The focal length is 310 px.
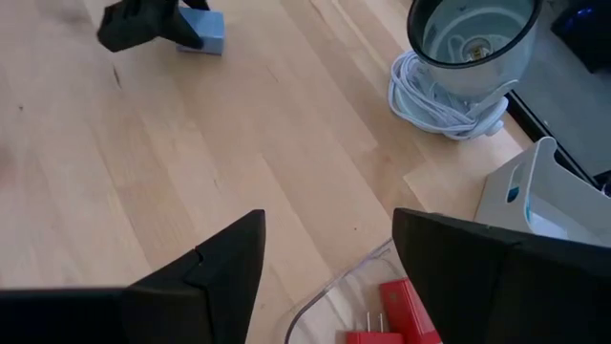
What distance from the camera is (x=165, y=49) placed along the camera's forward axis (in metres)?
0.364

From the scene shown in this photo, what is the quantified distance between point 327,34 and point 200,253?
433 millimetres

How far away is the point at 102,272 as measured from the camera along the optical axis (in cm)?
25.8

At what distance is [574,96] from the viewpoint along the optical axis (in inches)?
80.56

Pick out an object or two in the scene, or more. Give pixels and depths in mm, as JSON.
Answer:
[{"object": "red blocks", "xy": [406, 311], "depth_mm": 271}]

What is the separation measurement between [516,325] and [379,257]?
283 millimetres

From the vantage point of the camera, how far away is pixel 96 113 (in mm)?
312

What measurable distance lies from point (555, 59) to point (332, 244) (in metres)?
2.673

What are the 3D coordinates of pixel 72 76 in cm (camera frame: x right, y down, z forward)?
(-24.2, -9.8, 32.1)

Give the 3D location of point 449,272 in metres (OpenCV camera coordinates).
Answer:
(0.034, 0.024, 0.073)

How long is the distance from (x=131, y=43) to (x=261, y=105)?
14.3cm

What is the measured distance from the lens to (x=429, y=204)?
0.371 metres

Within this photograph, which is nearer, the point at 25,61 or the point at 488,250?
the point at 488,250

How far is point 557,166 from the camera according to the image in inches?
14.63

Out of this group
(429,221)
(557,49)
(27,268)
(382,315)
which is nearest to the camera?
(429,221)

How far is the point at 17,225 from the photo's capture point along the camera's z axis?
0.257 m

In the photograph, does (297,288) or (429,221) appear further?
(297,288)

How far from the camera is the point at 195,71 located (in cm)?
36.2
